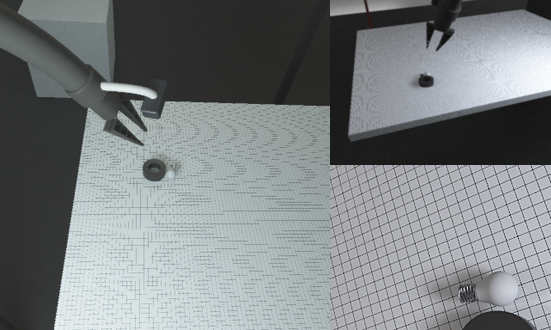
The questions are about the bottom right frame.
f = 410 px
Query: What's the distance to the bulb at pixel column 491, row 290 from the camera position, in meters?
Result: Maybe 0.274 meters.
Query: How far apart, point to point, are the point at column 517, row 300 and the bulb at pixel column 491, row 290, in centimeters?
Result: Around 2.8 centimeters, point to point.
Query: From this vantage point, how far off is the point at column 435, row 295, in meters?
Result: Around 0.315 meters.
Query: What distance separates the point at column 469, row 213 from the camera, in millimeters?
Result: The camera is 319 millimeters from the point at column 469, row 213.
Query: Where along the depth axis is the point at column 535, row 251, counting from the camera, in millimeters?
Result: The depth is 293 millimeters.
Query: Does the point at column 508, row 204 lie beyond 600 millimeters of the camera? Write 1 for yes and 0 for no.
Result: 0
